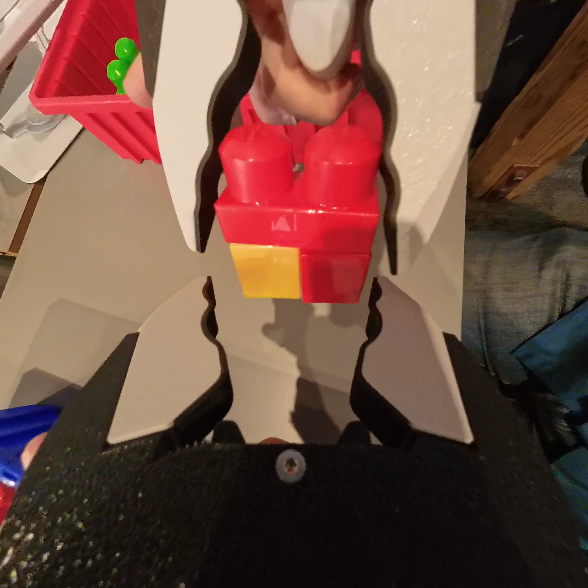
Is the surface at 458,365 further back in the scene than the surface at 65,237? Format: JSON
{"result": false}
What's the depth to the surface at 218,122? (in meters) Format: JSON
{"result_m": 0.091}
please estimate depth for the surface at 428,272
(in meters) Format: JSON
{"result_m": 0.258}
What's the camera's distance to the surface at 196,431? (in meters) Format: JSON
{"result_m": 0.066}
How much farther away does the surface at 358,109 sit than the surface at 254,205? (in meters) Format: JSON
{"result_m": 0.155}
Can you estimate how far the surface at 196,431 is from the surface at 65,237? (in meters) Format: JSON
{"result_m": 0.427}
